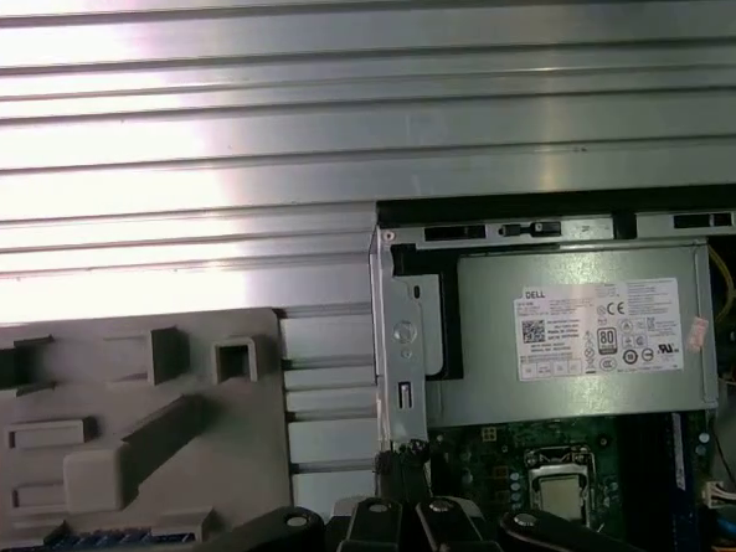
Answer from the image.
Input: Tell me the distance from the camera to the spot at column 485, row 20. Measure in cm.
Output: 38.8 centimeters
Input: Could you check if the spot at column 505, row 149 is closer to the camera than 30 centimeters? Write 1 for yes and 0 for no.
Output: 0
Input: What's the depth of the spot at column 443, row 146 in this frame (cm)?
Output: 38.4 centimeters
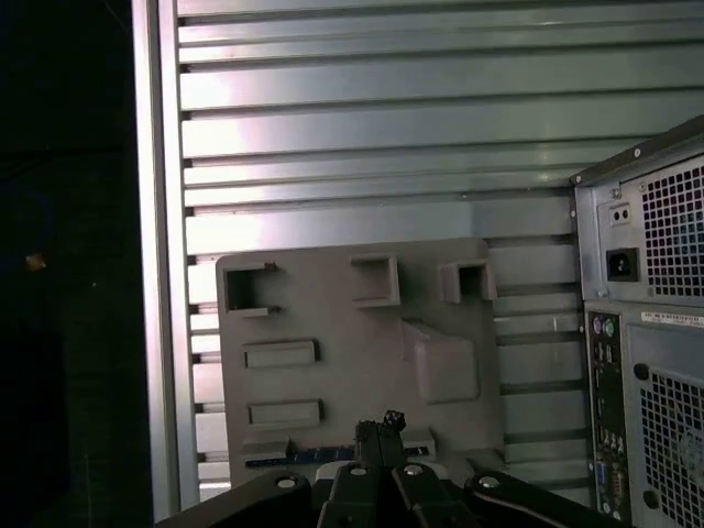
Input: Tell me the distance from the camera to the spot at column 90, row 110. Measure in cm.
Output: 119.2 centimeters
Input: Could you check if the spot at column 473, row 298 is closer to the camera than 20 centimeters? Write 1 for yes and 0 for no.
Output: 0
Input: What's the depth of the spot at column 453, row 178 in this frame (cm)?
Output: 35.5 centimeters
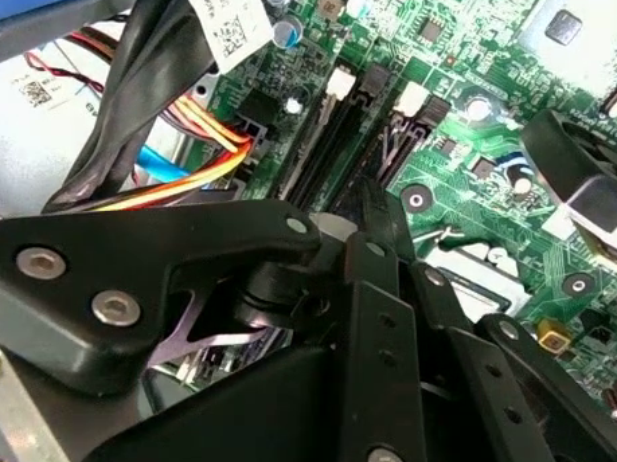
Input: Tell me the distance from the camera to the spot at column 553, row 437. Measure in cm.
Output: 10.2 centimeters
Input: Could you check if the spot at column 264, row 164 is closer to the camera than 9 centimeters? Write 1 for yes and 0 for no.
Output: 0
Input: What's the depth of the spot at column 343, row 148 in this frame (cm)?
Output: 17.9 centimeters
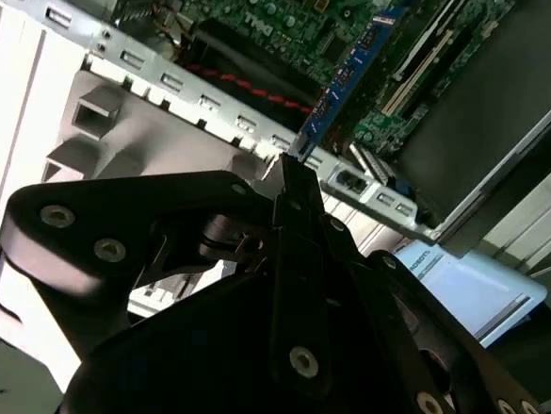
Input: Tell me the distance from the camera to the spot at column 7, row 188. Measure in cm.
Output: 40.7 centimeters
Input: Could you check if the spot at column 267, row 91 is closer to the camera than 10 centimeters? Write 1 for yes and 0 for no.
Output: 0
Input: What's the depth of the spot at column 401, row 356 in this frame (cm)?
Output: 7.7 centimeters
